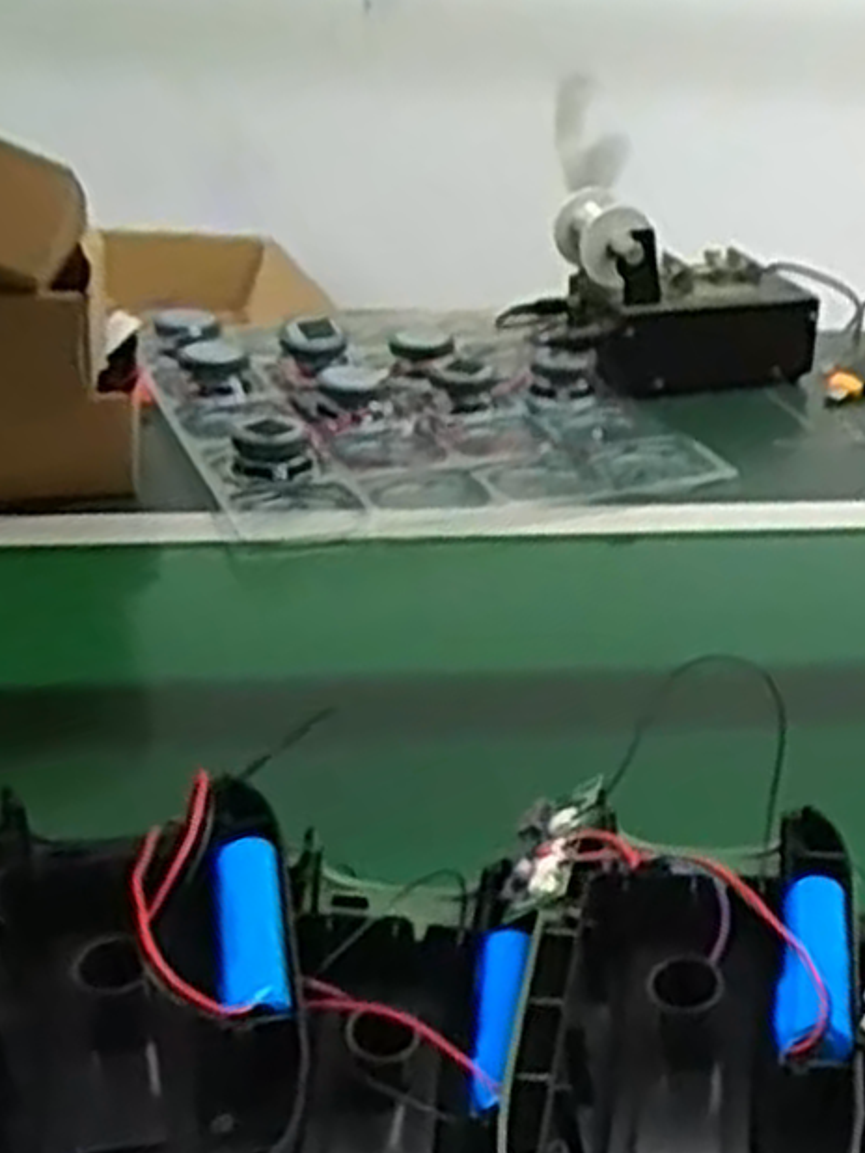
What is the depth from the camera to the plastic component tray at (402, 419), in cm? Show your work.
Edge pixels: (171, 434), (725, 458)
True span across the line of sight ≈ 42.5 cm
Span in pixels = √((725 − 171)² + (458 − 434)²) = 555 px
Focal length ≈ 1480 px
Distance from the camera = focal length × true span ÷ span in pixels = 1480 × 42.5 ÷ 555 = 113.3 cm
